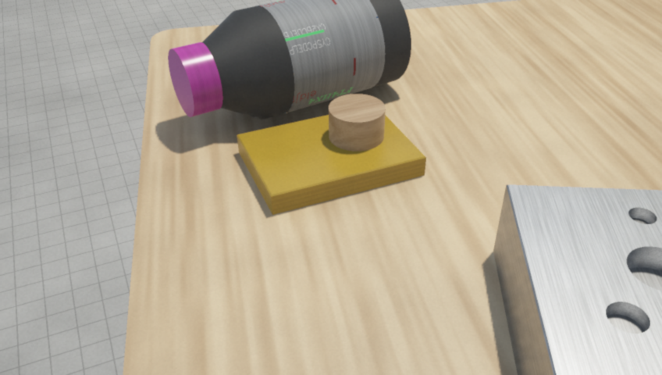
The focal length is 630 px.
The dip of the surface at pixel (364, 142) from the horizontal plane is 90°.
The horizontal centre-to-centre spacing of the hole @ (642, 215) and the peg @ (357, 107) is 0.115 m.
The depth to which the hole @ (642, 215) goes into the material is 0.004 m.
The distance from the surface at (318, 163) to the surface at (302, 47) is 0.054 m.
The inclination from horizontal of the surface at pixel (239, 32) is 35°.
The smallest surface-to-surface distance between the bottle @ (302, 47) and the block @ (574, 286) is 0.106 m.
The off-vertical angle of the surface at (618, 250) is 90°.
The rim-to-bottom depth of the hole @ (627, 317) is 0.005 m.
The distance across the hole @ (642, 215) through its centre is 0.008 m.
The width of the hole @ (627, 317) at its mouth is 0.011 m.
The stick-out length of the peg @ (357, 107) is 0.014 m.
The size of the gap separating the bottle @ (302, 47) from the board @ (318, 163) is 0.009 m.
